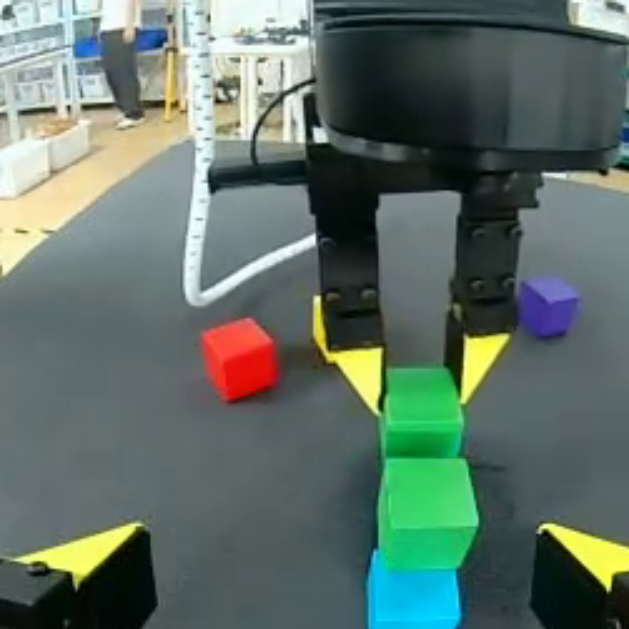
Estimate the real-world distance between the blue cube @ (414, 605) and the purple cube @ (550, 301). About 23.0 centimetres.
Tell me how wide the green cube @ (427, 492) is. About 3.2 centimetres.
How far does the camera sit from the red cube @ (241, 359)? About 27.3 centimetres.
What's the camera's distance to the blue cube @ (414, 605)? About 16.9 centimetres.
